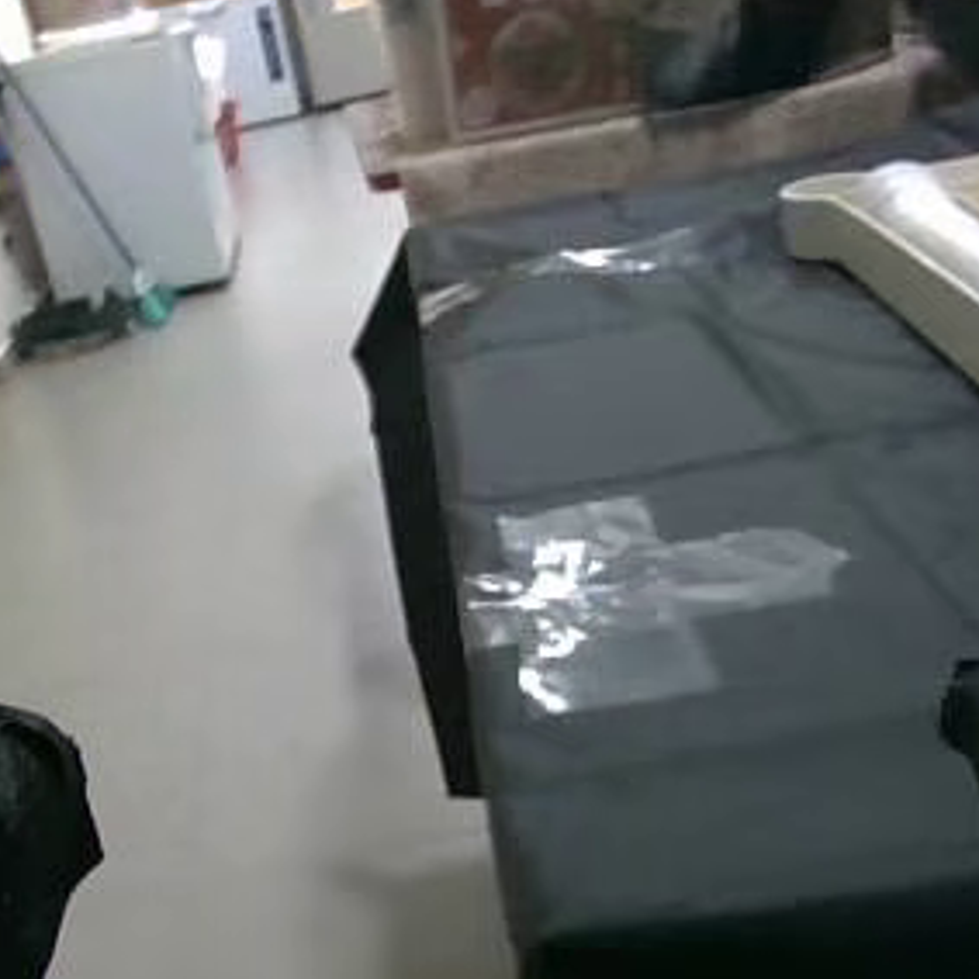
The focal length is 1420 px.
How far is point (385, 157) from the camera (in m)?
1.34
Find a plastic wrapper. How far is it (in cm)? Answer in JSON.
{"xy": [596, 600], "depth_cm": 46.3}
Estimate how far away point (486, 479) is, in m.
0.57
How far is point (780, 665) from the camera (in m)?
0.41
